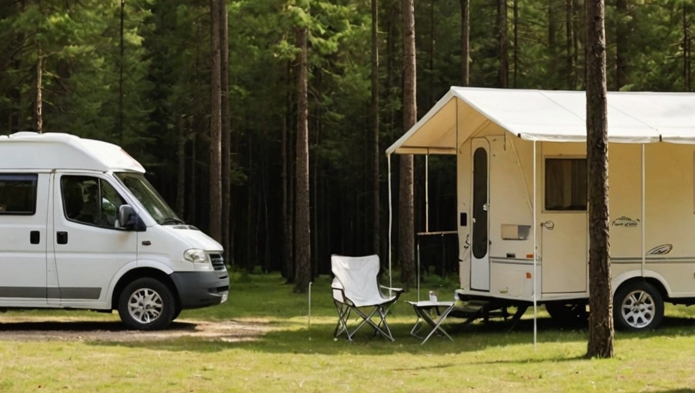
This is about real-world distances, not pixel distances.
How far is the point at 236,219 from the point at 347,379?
37106mm

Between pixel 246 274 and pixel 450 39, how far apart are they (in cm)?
1107

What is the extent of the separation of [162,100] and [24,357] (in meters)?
28.4

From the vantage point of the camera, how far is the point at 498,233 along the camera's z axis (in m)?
14.2

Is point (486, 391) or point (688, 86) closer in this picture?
point (486, 391)

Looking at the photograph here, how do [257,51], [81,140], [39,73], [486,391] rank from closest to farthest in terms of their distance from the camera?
[486,391] → [81,140] → [39,73] → [257,51]

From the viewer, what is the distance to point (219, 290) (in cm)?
1384

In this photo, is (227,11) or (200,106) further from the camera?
(200,106)

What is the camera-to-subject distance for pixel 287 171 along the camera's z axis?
34.7 m

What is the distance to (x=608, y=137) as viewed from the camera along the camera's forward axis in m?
12.5

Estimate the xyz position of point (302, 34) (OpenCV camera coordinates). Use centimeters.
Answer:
(-92, -326, 2199)

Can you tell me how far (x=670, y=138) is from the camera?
13291 mm

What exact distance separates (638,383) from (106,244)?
6.85m

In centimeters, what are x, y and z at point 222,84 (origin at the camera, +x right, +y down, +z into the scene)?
(-325, -290, 2816)

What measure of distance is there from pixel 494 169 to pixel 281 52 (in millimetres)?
9484

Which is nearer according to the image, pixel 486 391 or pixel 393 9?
pixel 486 391

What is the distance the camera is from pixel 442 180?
124 feet

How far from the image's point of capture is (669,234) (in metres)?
14.2

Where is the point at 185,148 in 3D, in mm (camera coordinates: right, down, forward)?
(-6162, -1844, 41157)

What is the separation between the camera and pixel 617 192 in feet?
46.3

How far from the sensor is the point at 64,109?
33.0 meters

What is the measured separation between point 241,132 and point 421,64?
743cm

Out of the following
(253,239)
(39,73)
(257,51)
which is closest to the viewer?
(39,73)
